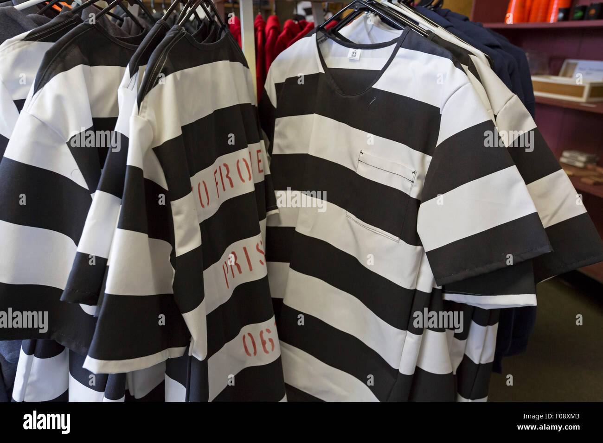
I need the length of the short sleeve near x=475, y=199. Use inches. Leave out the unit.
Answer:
10.8
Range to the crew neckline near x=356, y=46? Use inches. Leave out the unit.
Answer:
34.3
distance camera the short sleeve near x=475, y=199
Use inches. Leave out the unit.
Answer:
28.3
